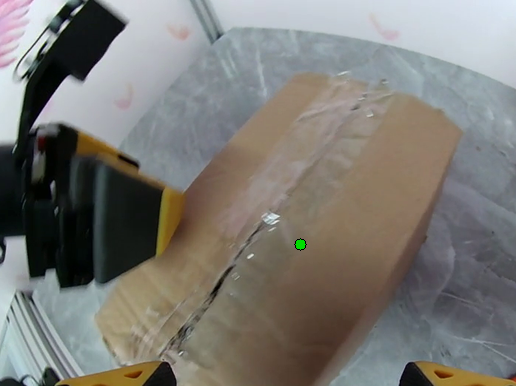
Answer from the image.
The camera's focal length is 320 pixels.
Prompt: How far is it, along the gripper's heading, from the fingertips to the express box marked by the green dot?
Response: Approximately 72 millimeters

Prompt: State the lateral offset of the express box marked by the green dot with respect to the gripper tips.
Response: 5 millimeters right

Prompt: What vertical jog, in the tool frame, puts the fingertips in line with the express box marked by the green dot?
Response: 7 millimeters up

